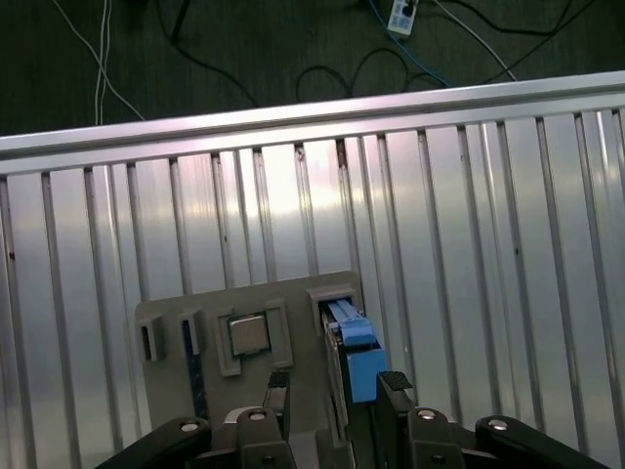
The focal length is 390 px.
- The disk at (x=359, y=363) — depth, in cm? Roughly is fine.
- Roughly 21cm from the viewpoint.
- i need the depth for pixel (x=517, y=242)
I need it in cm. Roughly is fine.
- Its depth is about 38cm.
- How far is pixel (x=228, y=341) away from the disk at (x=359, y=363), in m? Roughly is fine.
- Around 0.17m.
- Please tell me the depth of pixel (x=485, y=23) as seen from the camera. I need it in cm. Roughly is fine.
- I'd estimate 125cm.
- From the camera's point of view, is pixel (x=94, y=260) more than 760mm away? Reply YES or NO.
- NO.
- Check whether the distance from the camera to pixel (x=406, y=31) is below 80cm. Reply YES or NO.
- NO.
